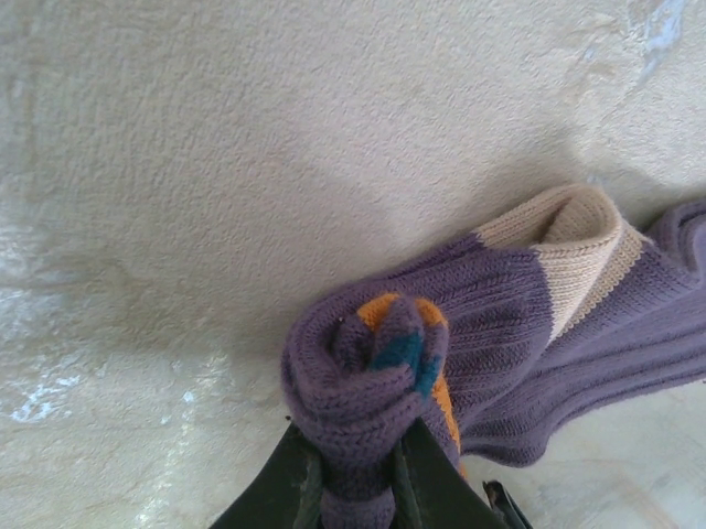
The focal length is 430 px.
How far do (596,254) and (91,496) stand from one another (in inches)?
5.25

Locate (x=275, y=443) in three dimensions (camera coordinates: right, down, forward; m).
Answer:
(-0.020, 0.051, 0.119)

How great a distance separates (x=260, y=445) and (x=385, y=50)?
0.10m

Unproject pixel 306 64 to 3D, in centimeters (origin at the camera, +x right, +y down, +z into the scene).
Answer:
(-0.7, -3.4, 7.5)

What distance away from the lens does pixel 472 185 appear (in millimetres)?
102

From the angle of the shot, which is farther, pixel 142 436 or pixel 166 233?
pixel 142 436

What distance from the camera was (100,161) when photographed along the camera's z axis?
70mm

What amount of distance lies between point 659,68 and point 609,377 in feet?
0.35

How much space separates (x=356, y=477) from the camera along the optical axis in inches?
2.89

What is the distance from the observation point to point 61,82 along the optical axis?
0.06m

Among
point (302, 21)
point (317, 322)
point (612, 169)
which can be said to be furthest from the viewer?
point (612, 169)

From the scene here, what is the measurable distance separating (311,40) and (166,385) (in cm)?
7.8

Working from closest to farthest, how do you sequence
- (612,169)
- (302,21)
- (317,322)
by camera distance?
(302,21) → (317,322) → (612,169)

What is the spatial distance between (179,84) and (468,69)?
5.6 centimetres

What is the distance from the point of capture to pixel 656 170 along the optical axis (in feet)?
0.41

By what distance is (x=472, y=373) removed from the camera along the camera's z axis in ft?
0.35

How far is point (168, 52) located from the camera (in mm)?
66

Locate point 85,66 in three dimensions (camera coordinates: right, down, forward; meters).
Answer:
(-0.039, -0.029, 0.063)

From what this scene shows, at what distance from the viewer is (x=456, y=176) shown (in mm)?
99

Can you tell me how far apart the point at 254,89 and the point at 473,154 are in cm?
5.1

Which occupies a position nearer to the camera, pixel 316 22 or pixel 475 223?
pixel 316 22

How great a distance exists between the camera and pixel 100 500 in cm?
10.5
